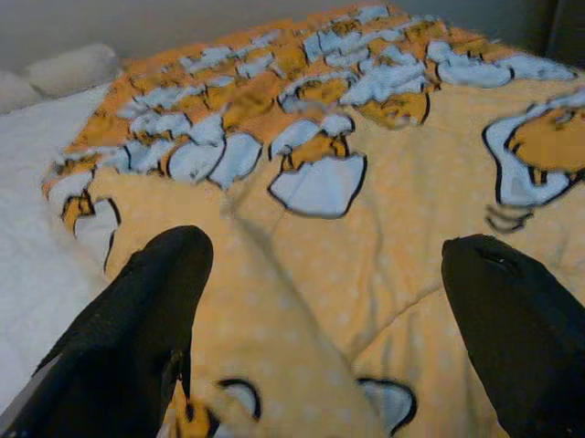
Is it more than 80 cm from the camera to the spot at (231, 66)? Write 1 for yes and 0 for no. 1
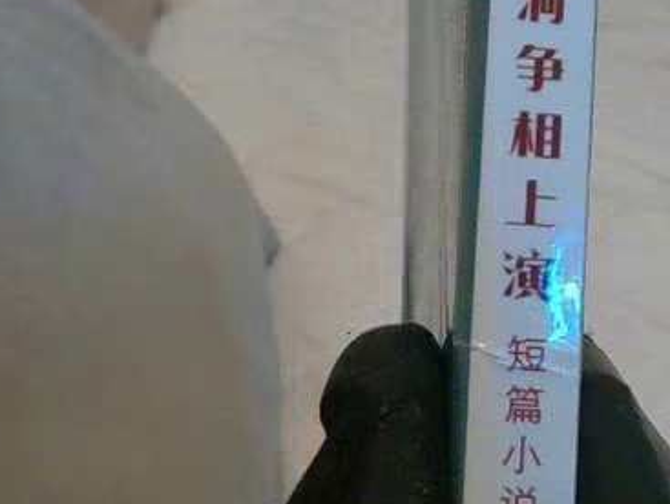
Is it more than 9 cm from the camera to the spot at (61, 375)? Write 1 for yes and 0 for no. 1
